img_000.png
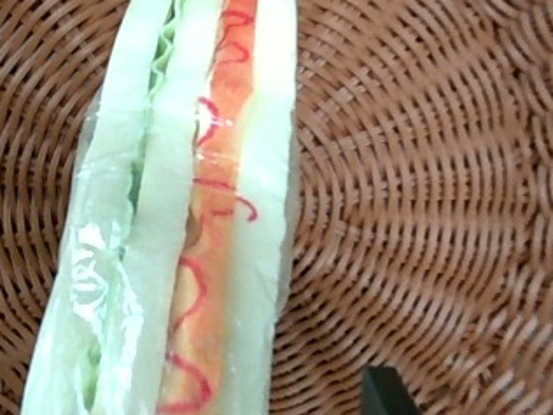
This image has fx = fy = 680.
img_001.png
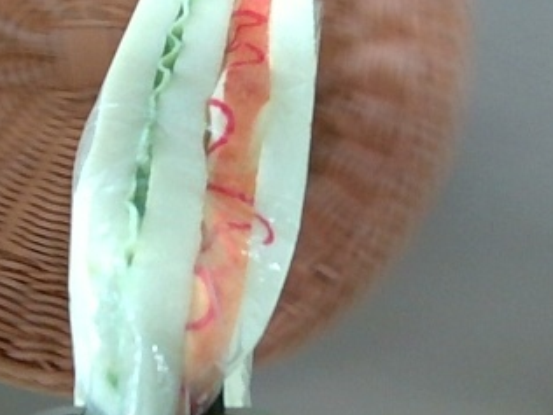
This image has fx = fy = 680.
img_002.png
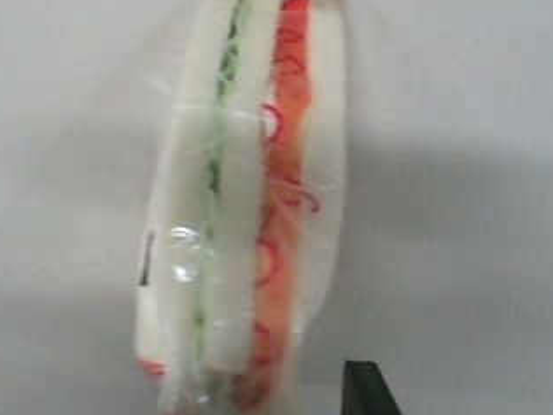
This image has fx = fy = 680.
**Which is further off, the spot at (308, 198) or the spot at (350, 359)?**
The spot at (350, 359).

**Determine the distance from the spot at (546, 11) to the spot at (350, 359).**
0.152 meters.

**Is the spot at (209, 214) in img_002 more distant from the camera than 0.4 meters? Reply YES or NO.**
NO.

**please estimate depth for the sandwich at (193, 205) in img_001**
0.136 meters.

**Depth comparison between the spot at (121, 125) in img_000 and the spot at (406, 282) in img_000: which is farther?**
The spot at (406, 282) in img_000.

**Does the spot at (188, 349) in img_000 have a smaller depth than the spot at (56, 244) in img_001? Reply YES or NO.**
YES.

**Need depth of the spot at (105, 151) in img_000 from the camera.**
0.152 meters.

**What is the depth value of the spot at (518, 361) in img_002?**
0.287 meters.

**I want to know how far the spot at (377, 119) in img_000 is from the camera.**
0.238 meters.

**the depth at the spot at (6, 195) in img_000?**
0.230 meters.

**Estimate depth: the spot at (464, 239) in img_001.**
0.340 meters.

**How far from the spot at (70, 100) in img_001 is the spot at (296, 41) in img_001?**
0.175 meters.

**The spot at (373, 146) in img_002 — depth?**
0.257 meters.

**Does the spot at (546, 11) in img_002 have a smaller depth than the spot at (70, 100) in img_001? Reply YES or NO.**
YES.

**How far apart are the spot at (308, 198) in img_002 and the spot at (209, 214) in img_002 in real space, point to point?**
0.030 meters.

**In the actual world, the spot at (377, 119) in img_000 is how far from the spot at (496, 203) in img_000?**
0.053 meters.

